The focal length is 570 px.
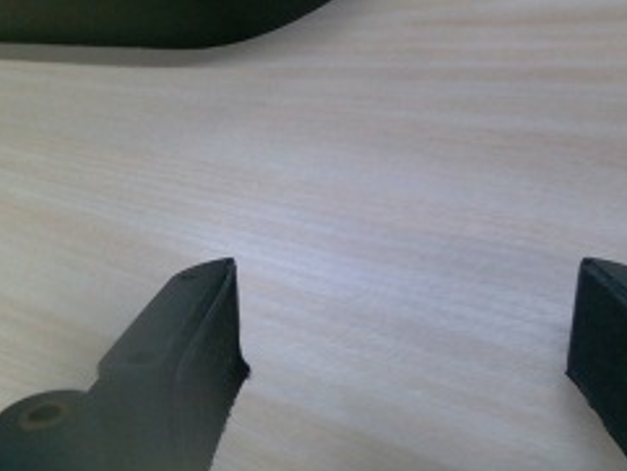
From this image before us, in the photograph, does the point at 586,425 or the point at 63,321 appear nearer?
the point at 586,425

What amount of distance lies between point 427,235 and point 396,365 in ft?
0.11

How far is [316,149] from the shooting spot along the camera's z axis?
0.527 feet

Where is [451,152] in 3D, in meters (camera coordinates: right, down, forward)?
(0.035, -0.021, 0.143)

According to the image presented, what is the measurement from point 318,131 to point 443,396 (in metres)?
0.08

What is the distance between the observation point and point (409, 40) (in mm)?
162

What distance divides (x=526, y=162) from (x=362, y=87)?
5.3 cm

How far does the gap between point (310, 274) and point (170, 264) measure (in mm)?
45

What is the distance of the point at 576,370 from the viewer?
0.364 feet

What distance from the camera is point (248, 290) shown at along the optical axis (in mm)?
152

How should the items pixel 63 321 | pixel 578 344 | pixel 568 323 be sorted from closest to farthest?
pixel 578 344 < pixel 568 323 < pixel 63 321

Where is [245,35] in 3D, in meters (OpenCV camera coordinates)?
(-0.021, -0.064, 0.187)

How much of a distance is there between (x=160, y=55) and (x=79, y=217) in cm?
6.2

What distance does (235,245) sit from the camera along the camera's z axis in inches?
6.26

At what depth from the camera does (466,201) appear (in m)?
0.14

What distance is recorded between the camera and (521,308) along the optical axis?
0.400ft

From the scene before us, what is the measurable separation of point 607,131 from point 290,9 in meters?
0.10

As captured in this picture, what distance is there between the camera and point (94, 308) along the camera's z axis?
0.558 ft

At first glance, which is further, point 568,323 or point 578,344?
point 568,323

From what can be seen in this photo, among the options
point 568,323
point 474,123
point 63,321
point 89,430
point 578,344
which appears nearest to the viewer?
point 89,430

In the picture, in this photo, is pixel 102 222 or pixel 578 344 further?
pixel 102 222

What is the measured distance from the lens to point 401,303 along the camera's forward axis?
0.13 metres

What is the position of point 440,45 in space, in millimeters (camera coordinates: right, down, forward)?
(36, -53, 157)
